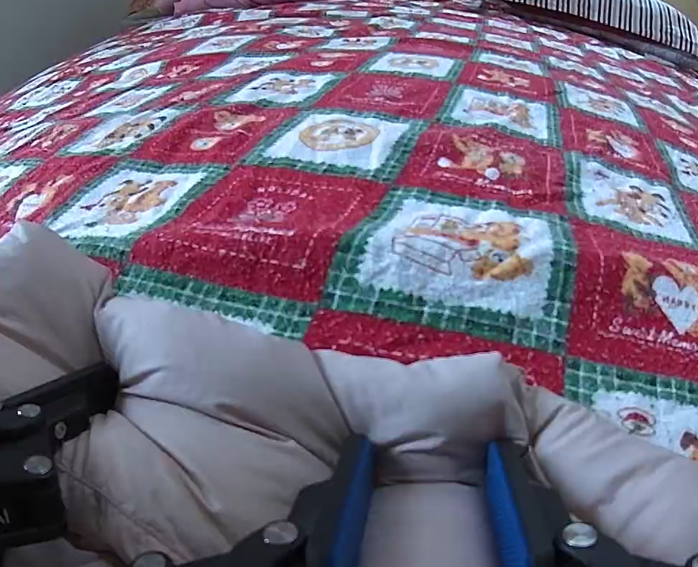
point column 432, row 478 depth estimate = 0.111 m
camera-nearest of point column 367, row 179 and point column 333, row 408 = point column 333, row 408
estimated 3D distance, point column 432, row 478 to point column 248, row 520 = 0.051 m
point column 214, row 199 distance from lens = 0.214 m
